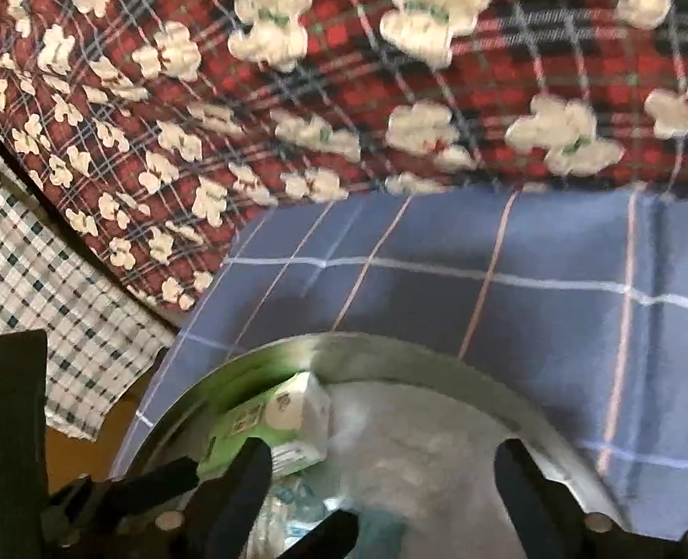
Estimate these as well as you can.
Q: Distance from camera to point (400, 544): does it exceed 30 cm? Answer yes or no.
A: No
Q: What's the z-distance of point (646, 217) from the camera in centimeters? Leave out the unit.
A: 19.6
Q: Measure the straight-line distance from point (386, 436) to point (400, 544). Answer in centimeters. Leave out the unit.
A: 5.4
Q: What's the as-the-crow-flies distance from point (323, 130) to point (252, 277) in centimeters? Leave out the unit.
A: 15.1
